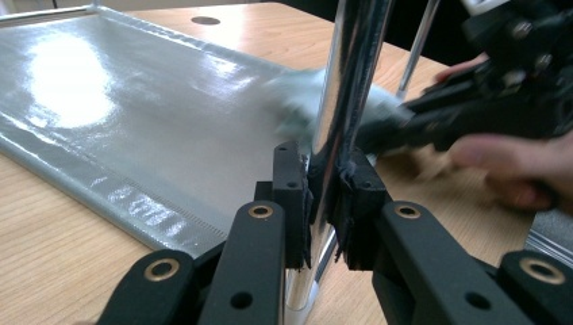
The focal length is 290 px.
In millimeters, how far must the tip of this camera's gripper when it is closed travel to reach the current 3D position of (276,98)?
219

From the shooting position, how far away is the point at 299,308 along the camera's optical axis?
12.9 centimetres

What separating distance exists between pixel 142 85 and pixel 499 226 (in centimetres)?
33.8

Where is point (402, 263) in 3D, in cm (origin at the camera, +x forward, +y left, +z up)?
(6.3, -2.5, -2.2)

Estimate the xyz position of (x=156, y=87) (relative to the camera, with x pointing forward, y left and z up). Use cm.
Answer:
(30.0, 13.4, 7.7)

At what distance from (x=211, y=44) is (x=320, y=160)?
0.386 meters

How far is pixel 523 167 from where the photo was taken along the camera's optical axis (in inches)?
6.60

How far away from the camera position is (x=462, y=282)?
0.052 meters

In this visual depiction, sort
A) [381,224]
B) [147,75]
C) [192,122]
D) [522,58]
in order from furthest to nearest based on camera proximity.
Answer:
1. [147,75]
2. [192,122]
3. [522,58]
4. [381,224]

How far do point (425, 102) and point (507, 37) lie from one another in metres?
0.068

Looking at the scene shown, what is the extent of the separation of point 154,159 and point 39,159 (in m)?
0.075

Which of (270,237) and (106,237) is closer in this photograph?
(270,237)

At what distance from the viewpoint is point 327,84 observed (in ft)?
0.244

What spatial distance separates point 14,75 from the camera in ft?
0.915

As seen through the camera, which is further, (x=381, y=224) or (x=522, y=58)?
(x=522, y=58)

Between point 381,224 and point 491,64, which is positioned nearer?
point 381,224

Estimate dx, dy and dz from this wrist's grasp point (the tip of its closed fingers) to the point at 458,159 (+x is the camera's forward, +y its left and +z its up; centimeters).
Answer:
(7.0, -9.7, 0.4)

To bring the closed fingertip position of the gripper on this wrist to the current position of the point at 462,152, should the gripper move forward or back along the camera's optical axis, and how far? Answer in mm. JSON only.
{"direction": "forward", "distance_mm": 66}

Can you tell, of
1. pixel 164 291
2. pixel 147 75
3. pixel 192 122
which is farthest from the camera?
pixel 147 75

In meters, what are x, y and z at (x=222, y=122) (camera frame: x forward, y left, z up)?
(0.266, 0.058, 0.036)

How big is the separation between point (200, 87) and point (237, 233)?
0.276 metres

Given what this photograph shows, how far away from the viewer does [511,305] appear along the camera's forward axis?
47mm

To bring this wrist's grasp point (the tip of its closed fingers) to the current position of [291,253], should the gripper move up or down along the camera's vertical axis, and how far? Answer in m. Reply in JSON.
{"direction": "down", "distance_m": 0.024}

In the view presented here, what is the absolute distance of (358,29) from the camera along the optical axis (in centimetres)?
6.5

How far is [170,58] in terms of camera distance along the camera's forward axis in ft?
1.177

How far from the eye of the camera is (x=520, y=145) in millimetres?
167

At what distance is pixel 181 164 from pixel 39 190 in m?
0.086
